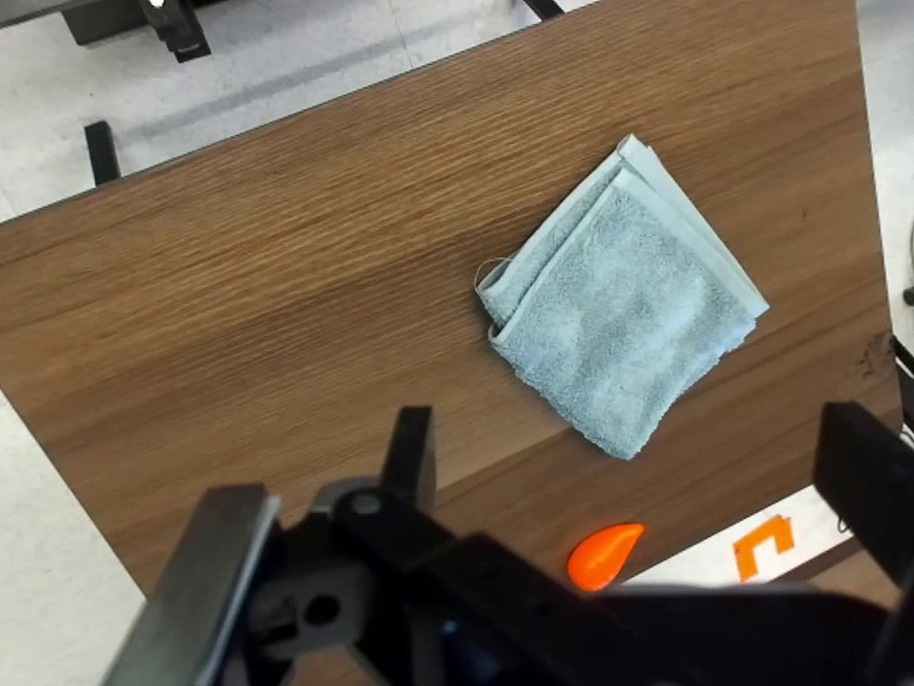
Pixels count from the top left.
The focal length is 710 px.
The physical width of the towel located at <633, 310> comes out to 0.177m.
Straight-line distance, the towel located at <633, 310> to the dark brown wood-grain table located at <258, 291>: 0.265m.
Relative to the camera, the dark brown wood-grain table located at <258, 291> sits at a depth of 0.466m.
